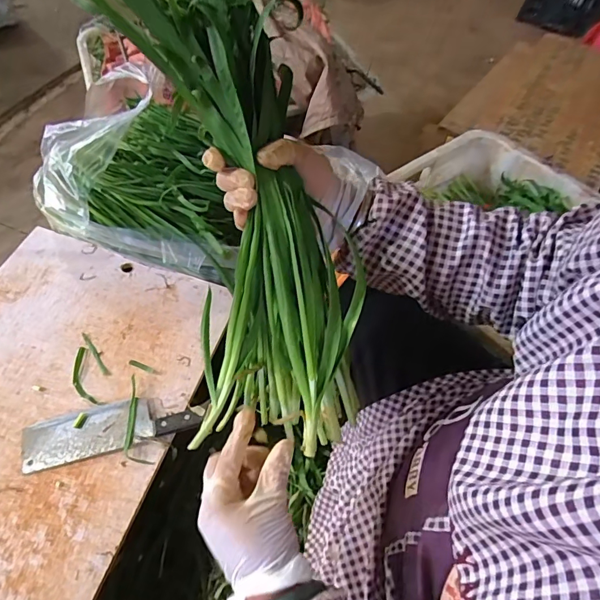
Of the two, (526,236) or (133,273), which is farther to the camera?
(133,273)

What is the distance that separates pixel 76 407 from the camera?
0.575m

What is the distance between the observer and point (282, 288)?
1.240 feet

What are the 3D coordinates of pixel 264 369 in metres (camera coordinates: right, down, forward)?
(-0.038, 0.071, 0.432)

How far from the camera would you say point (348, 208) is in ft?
1.407

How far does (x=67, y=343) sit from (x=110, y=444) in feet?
0.591

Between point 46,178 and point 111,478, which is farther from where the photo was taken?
point 46,178

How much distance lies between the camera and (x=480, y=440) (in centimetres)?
29.8

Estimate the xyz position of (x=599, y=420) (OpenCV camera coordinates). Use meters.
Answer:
(0.156, 0.064, 0.241)

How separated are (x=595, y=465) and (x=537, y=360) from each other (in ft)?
0.403

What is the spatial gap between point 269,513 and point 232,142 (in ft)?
0.994

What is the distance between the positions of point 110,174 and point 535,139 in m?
0.962

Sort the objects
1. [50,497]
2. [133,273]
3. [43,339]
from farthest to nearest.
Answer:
[133,273] > [43,339] > [50,497]

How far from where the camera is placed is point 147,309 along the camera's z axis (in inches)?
26.78

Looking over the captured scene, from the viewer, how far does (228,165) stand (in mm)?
384

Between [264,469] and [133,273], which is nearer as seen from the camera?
[264,469]

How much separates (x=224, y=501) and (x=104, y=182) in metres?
0.558

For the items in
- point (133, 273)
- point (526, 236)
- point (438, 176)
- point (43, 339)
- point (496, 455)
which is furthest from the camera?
point (438, 176)

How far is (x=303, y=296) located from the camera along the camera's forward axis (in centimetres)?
38.1

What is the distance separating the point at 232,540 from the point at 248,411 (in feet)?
0.347

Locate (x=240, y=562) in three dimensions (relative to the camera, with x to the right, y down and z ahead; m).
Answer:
(-0.043, 0.187, 0.299)

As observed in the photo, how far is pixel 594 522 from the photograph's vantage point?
0.186 meters

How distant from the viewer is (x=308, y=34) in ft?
2.930
